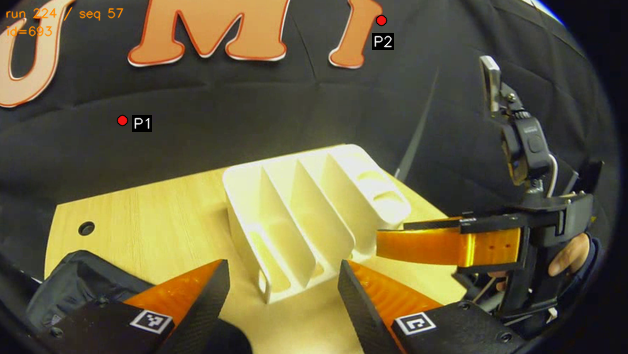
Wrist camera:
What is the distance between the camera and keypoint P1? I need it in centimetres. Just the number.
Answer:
40.0
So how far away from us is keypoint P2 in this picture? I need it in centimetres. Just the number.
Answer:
53.3
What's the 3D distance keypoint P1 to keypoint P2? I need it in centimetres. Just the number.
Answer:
82.2
